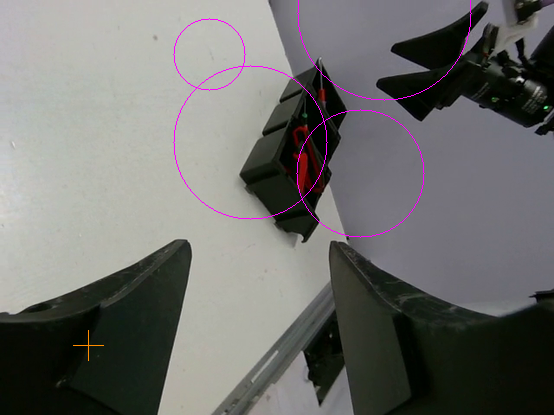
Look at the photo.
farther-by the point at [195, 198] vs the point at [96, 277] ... 12.7 cm
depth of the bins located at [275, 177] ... 51.5 cm
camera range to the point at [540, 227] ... 67.5 cm
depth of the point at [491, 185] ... 70.0 cm
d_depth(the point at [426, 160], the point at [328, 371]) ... 11.7 cm
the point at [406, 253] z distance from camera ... 83.4 cm
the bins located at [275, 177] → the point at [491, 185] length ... 48.8 cm
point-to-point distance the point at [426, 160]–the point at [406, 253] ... 23.1 cm
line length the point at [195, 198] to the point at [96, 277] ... 16.7 cm
